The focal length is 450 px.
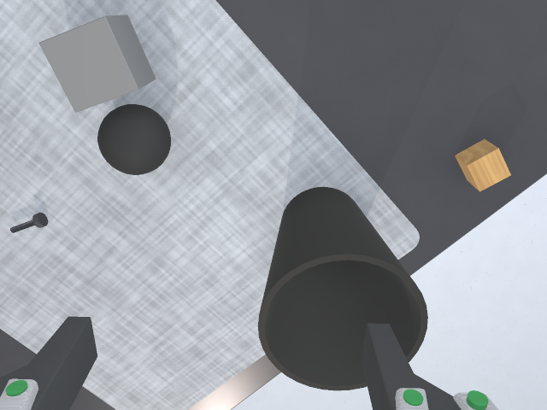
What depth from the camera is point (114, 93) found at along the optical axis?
0.749ft

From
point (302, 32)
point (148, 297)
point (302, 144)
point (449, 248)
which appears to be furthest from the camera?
point (449, 248)

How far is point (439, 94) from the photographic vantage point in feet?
0.86

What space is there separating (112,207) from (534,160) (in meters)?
0.27

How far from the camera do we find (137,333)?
0.34 m

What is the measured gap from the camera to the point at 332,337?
0.24m

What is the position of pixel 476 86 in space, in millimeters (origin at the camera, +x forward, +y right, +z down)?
(262, 118, -69)

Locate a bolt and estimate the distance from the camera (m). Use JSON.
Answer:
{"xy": [36, 221], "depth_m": 0.289}

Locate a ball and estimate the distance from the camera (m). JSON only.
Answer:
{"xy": [134, 139], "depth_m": 0.236}

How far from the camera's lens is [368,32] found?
0.25m

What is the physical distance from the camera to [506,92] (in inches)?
10.35

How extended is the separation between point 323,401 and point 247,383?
4.465 ft

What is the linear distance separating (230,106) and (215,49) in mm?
33

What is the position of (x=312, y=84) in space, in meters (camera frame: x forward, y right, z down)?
(0.262, 0.023, -0.070)

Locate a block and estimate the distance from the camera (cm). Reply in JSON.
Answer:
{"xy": [483, 165], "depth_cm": 26.0}

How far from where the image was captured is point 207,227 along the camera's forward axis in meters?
0.30

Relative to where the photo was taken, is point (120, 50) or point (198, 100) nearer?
point (120, 50)

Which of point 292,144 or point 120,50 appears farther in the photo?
point 292,144

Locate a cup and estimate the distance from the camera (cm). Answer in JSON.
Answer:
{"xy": [333, 293], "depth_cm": 27.3}

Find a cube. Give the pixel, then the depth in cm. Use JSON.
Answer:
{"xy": [98, 61], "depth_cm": 22.2}

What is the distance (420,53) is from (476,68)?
0.03 meters

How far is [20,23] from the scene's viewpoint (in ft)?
0.82
